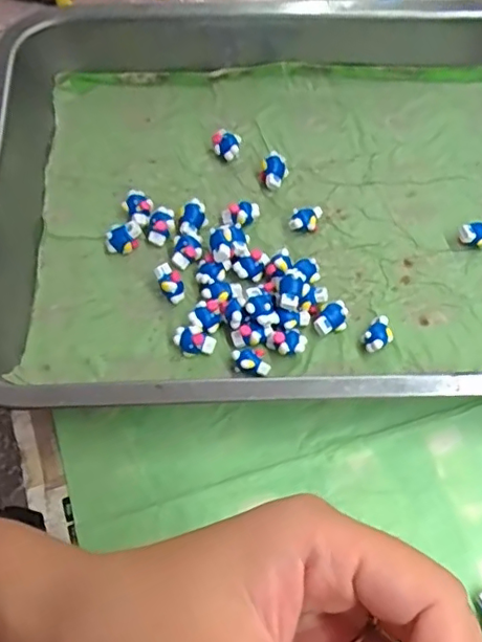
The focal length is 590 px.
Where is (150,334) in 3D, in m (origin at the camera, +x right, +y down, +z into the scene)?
(-0.049, 0.009, 0.332)

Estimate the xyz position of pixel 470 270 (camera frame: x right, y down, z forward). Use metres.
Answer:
(0.136, -0.028, 0.344)

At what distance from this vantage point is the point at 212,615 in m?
0.14

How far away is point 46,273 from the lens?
0.36 m

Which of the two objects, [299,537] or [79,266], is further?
[79,266]

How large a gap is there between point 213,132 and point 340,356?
171mm

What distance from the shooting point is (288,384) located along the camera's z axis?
0.884ft

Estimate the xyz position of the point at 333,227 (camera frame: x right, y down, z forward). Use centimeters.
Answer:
(5.7, -5.4, 36.6)

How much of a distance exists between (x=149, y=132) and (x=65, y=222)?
3.20 inches

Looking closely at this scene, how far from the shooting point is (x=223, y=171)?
15.42 inches

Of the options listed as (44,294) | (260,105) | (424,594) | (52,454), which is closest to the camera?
(424,594)

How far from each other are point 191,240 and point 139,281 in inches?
1.50

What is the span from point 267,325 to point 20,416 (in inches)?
5.51

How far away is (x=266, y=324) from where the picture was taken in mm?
319

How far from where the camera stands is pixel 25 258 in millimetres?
354

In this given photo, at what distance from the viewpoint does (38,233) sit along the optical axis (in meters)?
0.37

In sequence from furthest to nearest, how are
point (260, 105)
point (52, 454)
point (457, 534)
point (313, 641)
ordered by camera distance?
point (260, 105) → point (52, 454) → point (457, 534) → point (313, 641)

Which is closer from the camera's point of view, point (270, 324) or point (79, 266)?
point (270, 324)

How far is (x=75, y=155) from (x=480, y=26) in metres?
0.27

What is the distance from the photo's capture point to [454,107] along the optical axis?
0.40 m

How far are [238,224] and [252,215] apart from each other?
1.0 centimetres

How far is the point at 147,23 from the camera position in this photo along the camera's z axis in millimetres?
417
